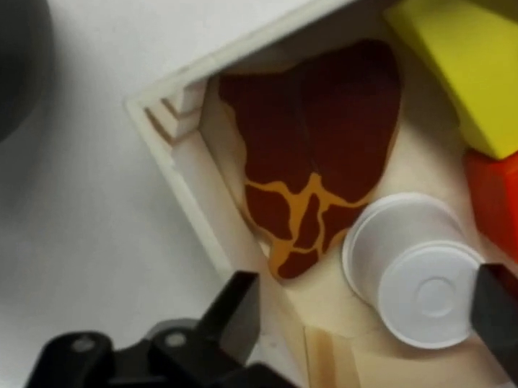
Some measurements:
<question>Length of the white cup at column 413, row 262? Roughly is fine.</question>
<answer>5 centimetres</answer>
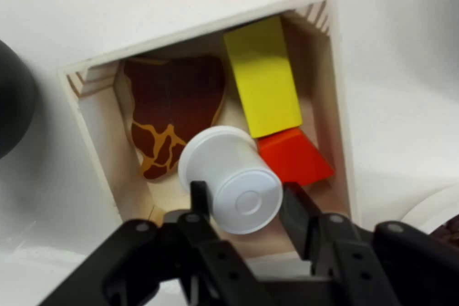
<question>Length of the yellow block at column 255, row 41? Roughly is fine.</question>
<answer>6 centimetres</answer>
